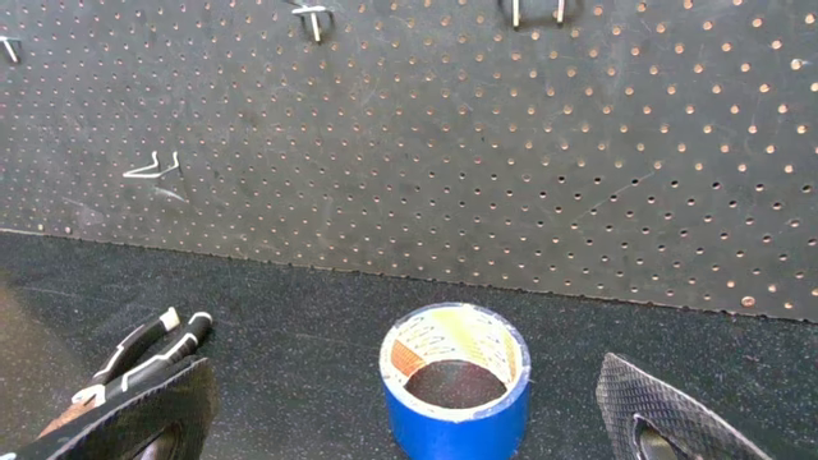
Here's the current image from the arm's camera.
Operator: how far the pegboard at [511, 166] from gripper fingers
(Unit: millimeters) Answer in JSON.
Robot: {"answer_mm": 262}
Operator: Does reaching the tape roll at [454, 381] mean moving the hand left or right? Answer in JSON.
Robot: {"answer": "right"}
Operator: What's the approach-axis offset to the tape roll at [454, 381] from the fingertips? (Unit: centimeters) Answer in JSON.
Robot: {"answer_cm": 13.6}
